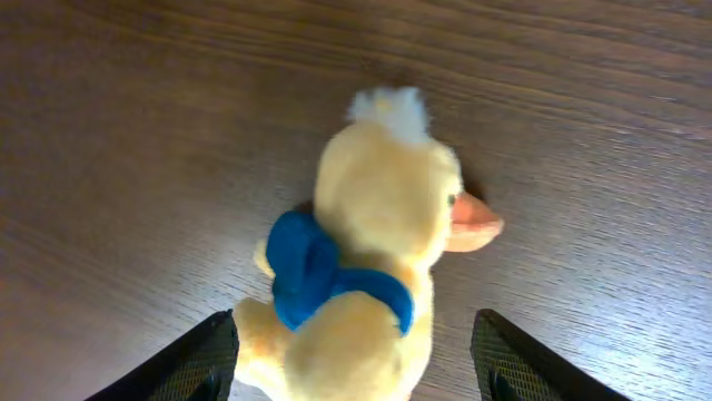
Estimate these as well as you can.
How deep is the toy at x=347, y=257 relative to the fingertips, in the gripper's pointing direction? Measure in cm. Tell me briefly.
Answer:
The along-axis distance from the fingertips to the toy at x=347, y=257 works out to 1.8 centimetres.
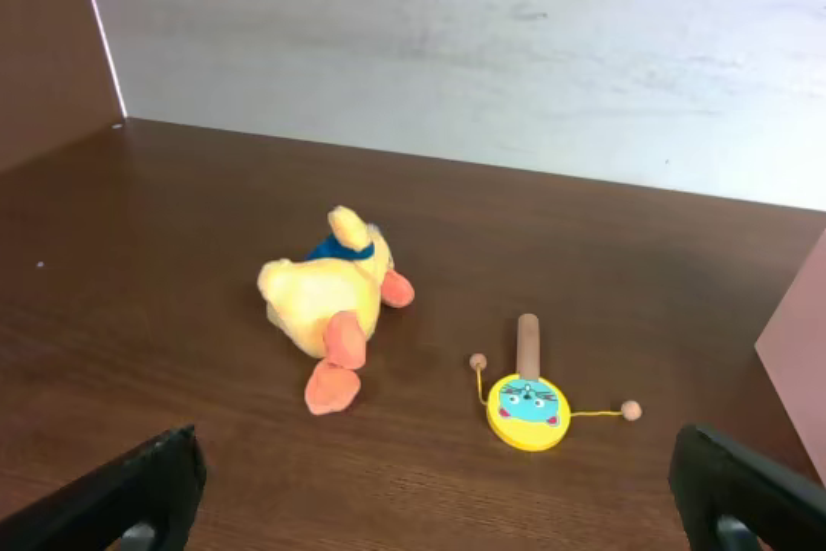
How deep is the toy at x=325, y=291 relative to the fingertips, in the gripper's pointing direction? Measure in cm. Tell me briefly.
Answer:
The along-axis distance from the fingertips to the toy at x=325, y=291 works out to 19.9 centimetres.
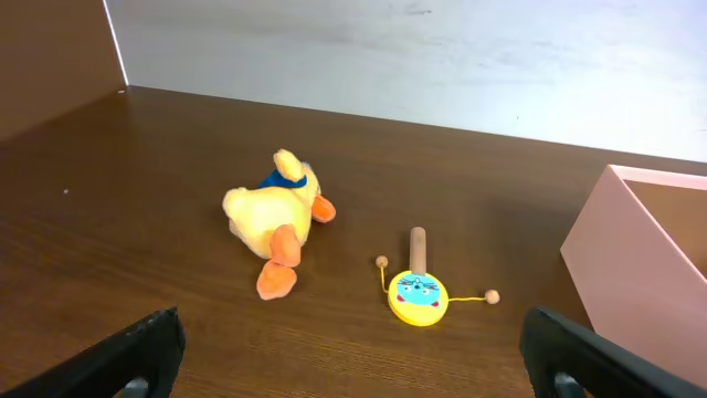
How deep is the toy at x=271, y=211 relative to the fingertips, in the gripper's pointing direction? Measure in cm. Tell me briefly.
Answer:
The along-axis distance from the fingertips to the toy at x=271, y=211 works out to 19.9 centimetres.
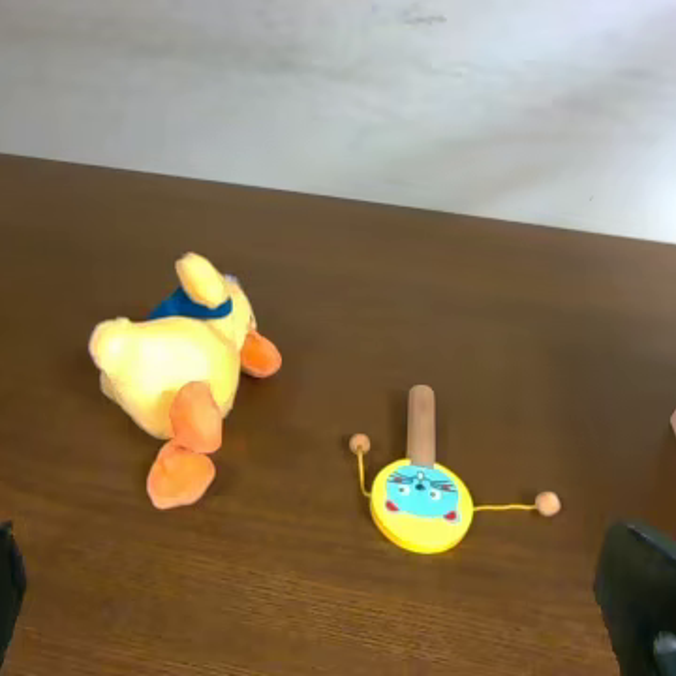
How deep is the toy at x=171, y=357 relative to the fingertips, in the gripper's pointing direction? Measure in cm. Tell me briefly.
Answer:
The along-axis distance from the fingertips to the toy at x=171, y=357 works out to 19.9 centimetres.
